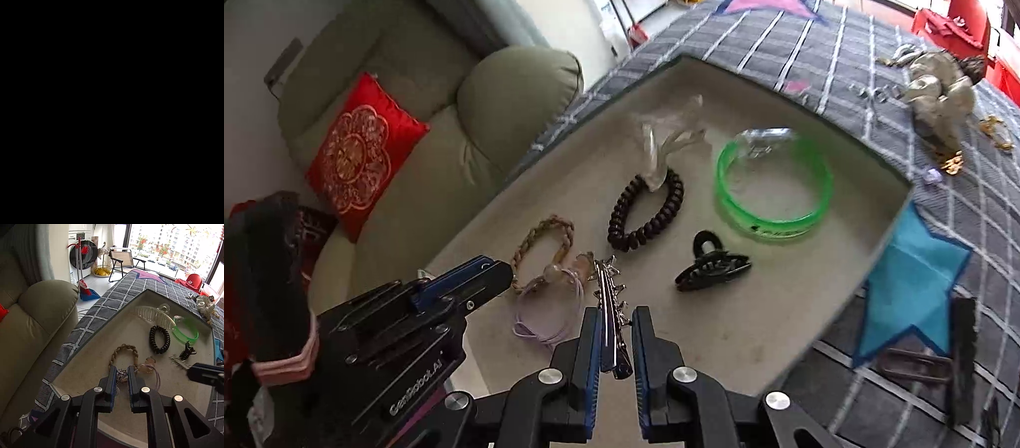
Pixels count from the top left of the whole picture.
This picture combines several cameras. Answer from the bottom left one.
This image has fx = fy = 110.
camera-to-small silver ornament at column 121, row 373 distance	14 cm.
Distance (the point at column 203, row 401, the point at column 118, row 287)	37 cm.
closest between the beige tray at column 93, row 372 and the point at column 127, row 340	The beige tray at column 93, row 372.
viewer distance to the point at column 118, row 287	31 cm.
